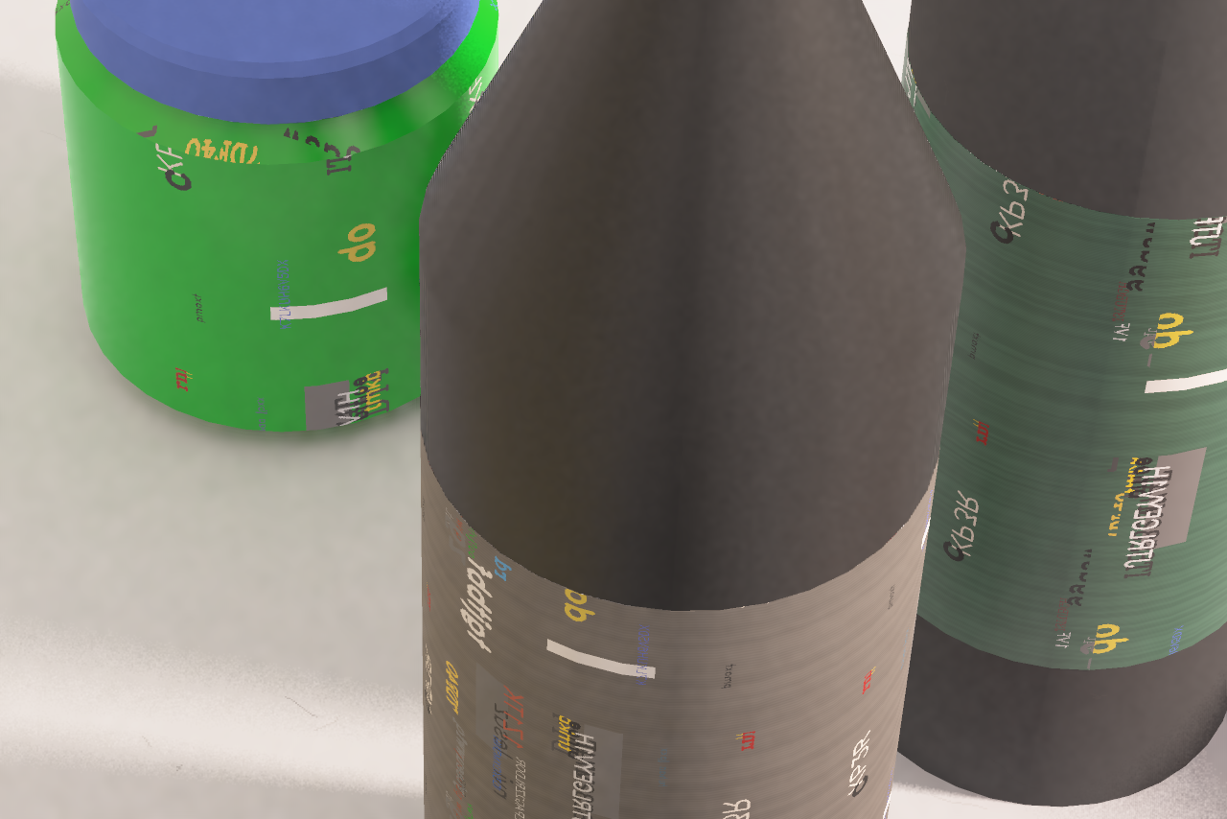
Compute the depth of pixel x=62, y=88 in camera coordinates. Tell me briefly. -> Roughly 70.4 cm from the viewpoint.
Depth reading at pixel x=1186, y=309? Tell me briefly. -> Approximately 58.5 cm.
pixel x=96, y=35 vs pixel x=957, y=162, which is further away
Tell me briefly. -> pixel x=96, y=35
What distance is pixel x=1119, y=130 from the camera at? Tell me briefly. -> 55.8 cm or so.
Say how far pixel x=1119, y=130 is from pixel x=896, y=58. Tell me briefly. -> roughly 26.4 cm
What's the camera depth reading for pixel x=896, y=58? Answer in a sentence. -> I'd estimate 81.9 cm.
